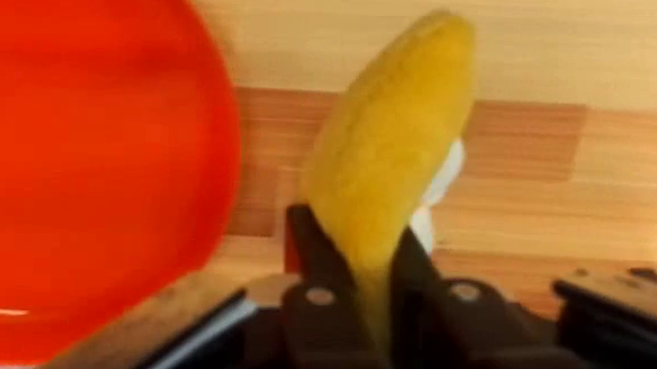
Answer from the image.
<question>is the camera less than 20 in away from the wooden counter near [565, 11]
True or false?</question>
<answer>true</answer>
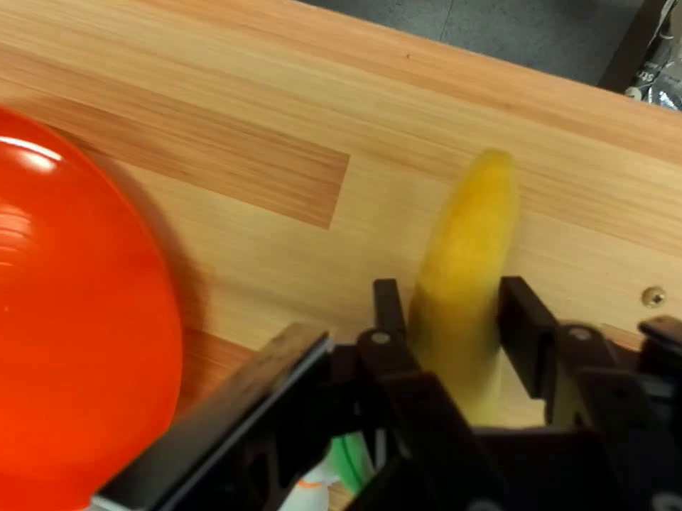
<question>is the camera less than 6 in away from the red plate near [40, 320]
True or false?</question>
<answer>false</answer>
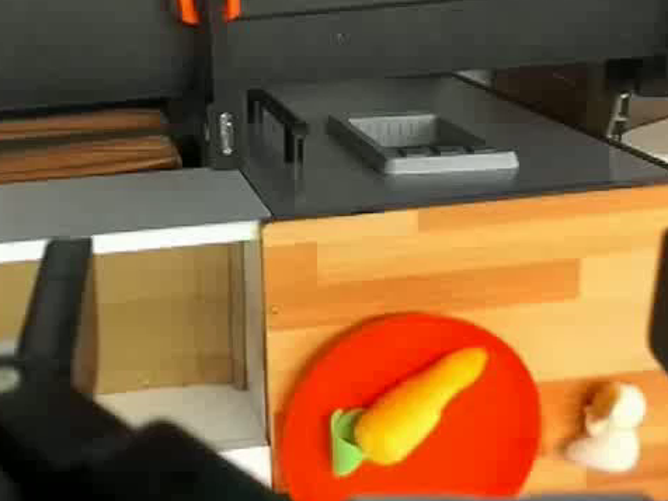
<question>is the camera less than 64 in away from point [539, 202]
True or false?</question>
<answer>true</answer>
